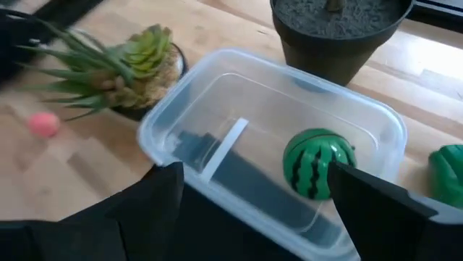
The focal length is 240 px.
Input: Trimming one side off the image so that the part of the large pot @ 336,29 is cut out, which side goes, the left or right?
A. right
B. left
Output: A.
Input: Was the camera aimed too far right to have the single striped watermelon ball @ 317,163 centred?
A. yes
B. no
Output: B.
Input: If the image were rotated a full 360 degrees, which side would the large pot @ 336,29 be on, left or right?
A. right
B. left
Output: A.
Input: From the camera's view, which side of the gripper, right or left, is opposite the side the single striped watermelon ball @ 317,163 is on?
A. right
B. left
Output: B.
